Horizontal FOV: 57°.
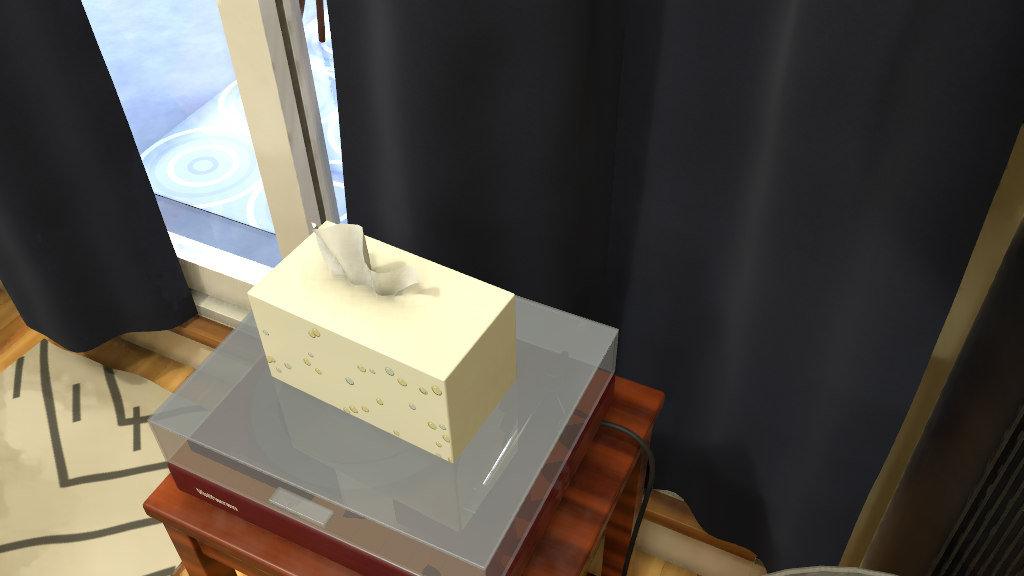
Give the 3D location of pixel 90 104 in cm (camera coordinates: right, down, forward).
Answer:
(-65.0, -28.3, 145.0)

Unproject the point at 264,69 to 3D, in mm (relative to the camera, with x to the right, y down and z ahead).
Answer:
(-352, -311, 1338)

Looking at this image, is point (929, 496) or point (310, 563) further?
point (310, 563)

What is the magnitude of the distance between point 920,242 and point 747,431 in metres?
0.45

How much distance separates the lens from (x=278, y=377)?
0.91m

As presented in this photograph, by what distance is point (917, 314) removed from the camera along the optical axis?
90.4 cm

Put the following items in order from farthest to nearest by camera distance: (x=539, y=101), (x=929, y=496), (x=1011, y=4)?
(x=539, y=101)
(x=929, y=496)
(x=1011, y=4)

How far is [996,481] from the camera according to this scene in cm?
76.7

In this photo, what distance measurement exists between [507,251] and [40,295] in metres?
0.98

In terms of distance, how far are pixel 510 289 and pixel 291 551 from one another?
425 millimetres

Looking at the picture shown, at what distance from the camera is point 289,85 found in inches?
54.21

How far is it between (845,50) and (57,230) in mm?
1309

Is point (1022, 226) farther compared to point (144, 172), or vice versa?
point (144, 172)

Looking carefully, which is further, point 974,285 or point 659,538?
point 659,538

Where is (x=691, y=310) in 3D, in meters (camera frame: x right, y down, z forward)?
(0.234, 0.029, 1.225)

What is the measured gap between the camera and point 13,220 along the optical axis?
1531mm

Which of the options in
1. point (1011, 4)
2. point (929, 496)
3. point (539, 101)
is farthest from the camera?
point (539, 101)

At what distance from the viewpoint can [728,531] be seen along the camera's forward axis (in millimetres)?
1414

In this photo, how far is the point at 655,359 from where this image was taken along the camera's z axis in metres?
1.30

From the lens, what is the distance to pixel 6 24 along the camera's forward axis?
53.31 inches

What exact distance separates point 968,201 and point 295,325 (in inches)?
23.41

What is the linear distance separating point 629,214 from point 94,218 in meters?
0.95

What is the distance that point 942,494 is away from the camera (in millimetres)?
830
